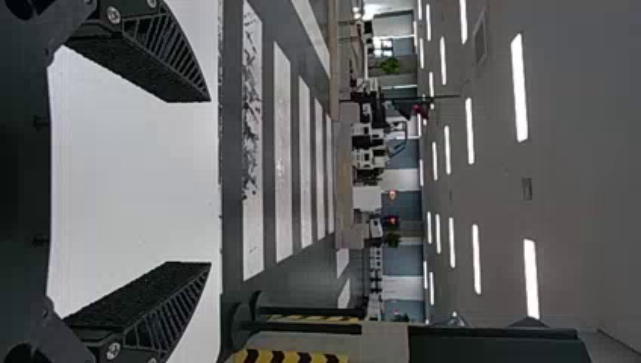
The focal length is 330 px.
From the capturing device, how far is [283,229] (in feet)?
11.293

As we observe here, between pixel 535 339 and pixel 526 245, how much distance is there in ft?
9.214

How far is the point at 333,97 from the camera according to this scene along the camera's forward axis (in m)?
6.640

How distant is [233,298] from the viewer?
2317mm

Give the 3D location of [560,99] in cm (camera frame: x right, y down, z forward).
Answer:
(219.0, -75.8, 304.1)

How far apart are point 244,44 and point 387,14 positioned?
35.166 feet

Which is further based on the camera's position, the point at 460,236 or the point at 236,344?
the point at 460,236

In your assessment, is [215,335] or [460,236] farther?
[460,236]

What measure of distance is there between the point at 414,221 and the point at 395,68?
5635 millimetres

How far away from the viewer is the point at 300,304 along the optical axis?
4016mm

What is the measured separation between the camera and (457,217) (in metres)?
7.771

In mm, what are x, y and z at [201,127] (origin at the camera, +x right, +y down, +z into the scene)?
(-240, -101, 634)

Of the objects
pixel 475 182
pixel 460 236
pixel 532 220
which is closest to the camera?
pixel 532 220

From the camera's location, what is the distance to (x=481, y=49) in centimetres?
528.5

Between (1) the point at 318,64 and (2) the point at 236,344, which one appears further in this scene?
(1) the point at 318,64

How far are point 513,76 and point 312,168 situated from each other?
290.8 cm

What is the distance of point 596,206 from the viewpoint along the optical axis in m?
2.546

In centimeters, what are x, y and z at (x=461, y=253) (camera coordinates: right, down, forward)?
(301.8, 162.5, 725.6)

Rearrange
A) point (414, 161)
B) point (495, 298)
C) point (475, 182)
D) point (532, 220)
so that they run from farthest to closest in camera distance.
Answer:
point (414, 161) → point (475, 182) → point (495, 298) → point (532, 220)

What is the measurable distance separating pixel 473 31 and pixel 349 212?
4401 millimetres

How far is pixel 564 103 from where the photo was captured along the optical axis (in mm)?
2965

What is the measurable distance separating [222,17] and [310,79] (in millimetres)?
2717

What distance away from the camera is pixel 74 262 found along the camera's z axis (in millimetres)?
370
